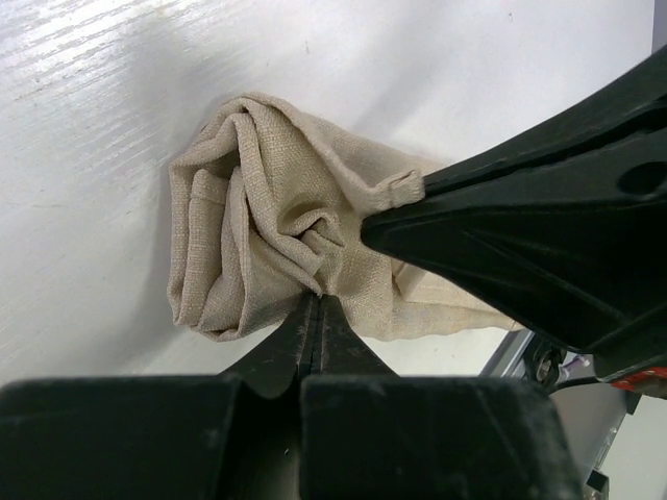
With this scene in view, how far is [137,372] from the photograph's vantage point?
0.150 meters

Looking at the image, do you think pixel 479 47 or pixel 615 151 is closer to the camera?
pixel 615 151

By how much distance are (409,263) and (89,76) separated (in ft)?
0.373

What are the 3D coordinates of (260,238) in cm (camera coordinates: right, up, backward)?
(-2.5, 0.6, -13.3)

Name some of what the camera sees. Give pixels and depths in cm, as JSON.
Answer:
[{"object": "white table", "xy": [116, 116], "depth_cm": 12.7}, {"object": "napkin", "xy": [272, 230], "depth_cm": 13.0}]

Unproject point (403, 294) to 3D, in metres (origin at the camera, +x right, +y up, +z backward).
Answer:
(0.031, -0.018, -0.191)

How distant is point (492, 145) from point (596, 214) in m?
0.200

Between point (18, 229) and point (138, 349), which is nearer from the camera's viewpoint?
point (18, 229)

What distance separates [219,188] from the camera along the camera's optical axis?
0.457 feet

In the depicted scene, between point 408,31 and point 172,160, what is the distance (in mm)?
136

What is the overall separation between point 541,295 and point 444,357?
0.607 ft

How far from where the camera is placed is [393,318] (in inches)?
7.36

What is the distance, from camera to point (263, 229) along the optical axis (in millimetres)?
130

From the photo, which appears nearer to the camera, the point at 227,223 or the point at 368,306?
the point at 227,223

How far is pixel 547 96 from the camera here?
31.5cm

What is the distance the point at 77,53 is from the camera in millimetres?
117

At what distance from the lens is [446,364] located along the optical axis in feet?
0.988

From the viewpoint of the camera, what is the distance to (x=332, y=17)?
0.171m
